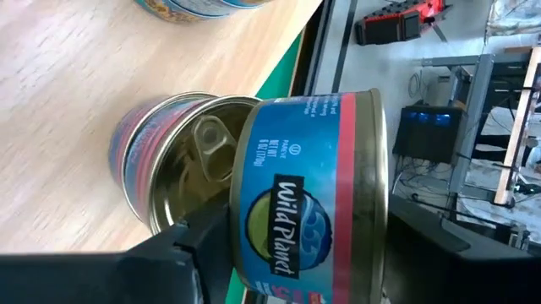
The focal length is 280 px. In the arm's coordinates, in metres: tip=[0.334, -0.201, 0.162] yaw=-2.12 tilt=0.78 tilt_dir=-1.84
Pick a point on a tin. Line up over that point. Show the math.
Tin: at (308, 198)
Where the gripper would land: (169, 158)
Offset right in the picture ≈ -0.017 m, after correcting for the viewing angle (in raw pixels, the point is right of the landing spot)
Offset up in the picture ≈ 0.009 m, after correcting for the viewing angle (in raw pixels, the point is below the landing spot)
Picture right, in the arm's axes = (cos(yaw), sin(yaw)) = (cos(-2.12), sin(-2.12)) = (-0.522, -0.853)
Picture up, in the arm's axes = (-sin(yaw), cos(yaw)) = (0.853, -0.522)
Move = offset right × picture right + offset up × picture up = -0.017 × (-0.522, -0.853) + 0.009 × (0.853, -0.522) = (0.017, 0.010) m
Goal = tip + move = (0.334, -0.201) + (0.017, 0.010) = (0.351, -0.191) m
Length of the move = √(0.017² + 0.010²) = 0.01972 m
Lined up before the move (within 0.02 m)? 0.01972 < 0.02, so yes
